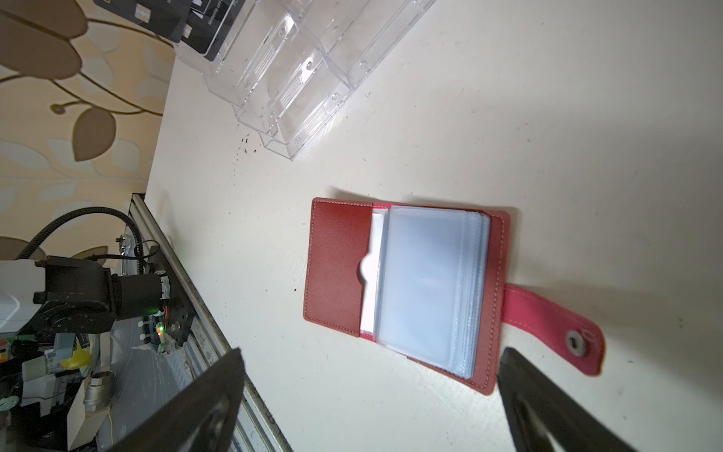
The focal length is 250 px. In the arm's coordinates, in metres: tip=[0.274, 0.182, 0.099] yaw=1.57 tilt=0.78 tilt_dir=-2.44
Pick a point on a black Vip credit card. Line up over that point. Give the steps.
Black Vip credit card: at (162, 16)
Going straight down, the gripper lands at: (438, 317)
Error right in the picture ≈ -0.209 m
Error up in the picture ≈ 0.230 m
Picture right, in the arm's axes = (cos(yaw), sin(yaw)) = (cos(1.57), sin(1.57)) = (0.001, 1.000)
Picture up, in the arm's axes = (-sin(yaw), cos(yaw)) = (-1.000, 0.001)
Move = error right · picture right + error up · picture up = -0.209 · (0.001, 1.000) + 0.230 · (-1.000, 0.001) = (-0.230, -0.209) m
New position = tip + move = (0.274, 0.182) + (-0.230, -0.209) = (0.044, -0.027) m
Distance to move = √((-0.230)² + (-0.209)²) = 0.311 m
Lined up to begin with (within 0.02 m)? 0.311 ≥ 0.02, so no
